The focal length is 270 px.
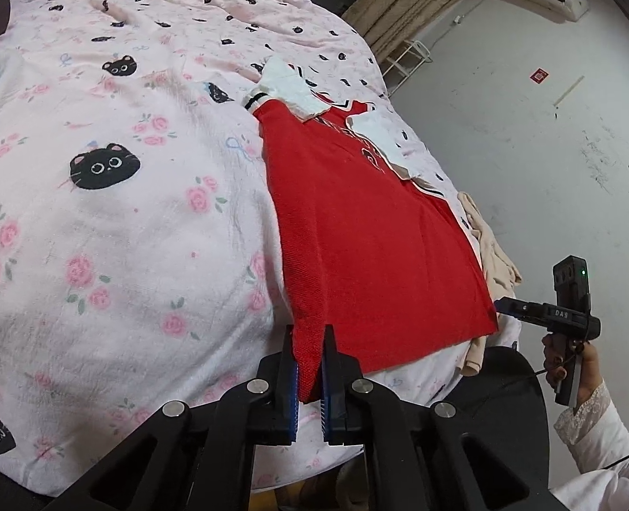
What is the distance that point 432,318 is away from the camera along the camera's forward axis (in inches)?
8.53

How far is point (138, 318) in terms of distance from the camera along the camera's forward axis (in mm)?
81

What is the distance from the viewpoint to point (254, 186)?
13.5 cm

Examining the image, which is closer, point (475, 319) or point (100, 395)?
point (100, 395)

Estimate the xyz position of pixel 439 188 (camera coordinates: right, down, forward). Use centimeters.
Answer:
(26.4, -14.2, 51.6)

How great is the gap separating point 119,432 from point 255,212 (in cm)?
11.7

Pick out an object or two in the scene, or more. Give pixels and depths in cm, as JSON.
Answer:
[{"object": "pink sheet", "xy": [105, 187], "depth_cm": 8.0}, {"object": "red jersey", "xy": [370, 240], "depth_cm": 20.0}]

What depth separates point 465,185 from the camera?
1346 mm

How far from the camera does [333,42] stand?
2.231 feet

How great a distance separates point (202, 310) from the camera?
0.318 ft

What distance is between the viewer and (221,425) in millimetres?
58

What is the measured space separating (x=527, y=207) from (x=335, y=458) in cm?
141.8

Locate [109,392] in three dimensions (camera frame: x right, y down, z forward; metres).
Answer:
(-0.074, 0.049, 0.068)

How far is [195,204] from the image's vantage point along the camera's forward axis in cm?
10.6

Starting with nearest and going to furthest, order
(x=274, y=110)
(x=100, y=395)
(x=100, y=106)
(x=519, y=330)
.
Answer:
(x=100, y=395) < (x=100, y=106) < (x=274, y=110) < (x=519, y=330)

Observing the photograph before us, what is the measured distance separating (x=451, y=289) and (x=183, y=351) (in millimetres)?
262

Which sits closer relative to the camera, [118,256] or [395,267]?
[118,256]

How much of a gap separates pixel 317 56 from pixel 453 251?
0.659m
